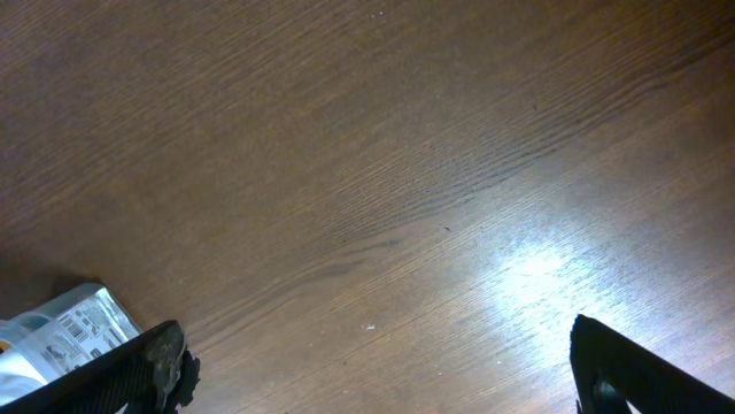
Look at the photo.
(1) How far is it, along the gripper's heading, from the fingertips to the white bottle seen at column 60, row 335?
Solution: 11.9 centimeters
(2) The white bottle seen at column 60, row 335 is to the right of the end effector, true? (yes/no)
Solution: No
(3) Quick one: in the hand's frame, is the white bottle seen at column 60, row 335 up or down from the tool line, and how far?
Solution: 11.4 centimeters down
